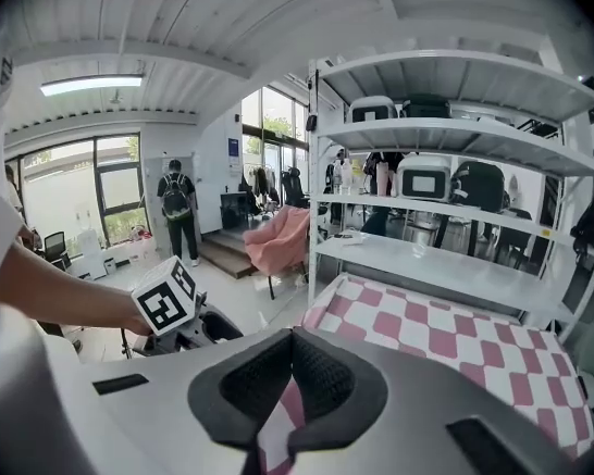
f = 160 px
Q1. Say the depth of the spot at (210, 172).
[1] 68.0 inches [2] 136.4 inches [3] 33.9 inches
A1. 2

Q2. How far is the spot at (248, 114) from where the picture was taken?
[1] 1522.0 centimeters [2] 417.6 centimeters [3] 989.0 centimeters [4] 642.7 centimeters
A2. 2

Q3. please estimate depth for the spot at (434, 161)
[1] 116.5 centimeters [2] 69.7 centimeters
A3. 2

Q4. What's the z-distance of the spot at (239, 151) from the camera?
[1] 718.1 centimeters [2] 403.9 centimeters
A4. 2

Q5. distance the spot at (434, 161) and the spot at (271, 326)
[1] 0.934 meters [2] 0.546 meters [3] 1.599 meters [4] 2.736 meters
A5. 3

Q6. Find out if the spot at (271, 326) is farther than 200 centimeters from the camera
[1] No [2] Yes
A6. 1

